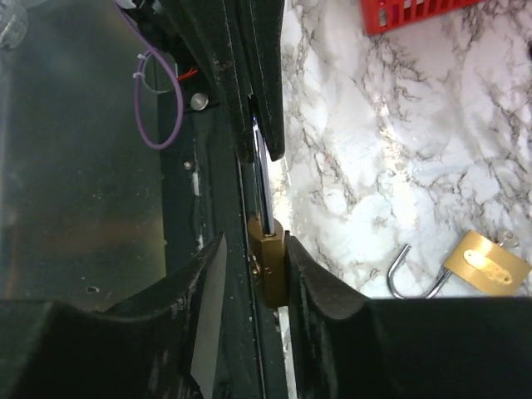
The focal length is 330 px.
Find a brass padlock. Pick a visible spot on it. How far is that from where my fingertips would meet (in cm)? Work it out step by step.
Where the fingertips would meet: pixel (254, 244), depth ≈ 14.9 cm
Brass padlock: pixel (490, 268), depth ≈ 33.5 cm
Forward = object depth - fingertip depth = 33.5 - 14.9 = 18.6 cm
Right of the fingertips ≈ 23.7 cm
Down from the fingertips ≈ 5.0 cm
Total distance = √(forward² + right² + down²) = √(18.6² + 23.7² + 5.0²) = 30.5 cm
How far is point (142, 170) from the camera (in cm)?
51.7
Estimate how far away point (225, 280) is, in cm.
44.1
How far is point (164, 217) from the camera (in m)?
0.487
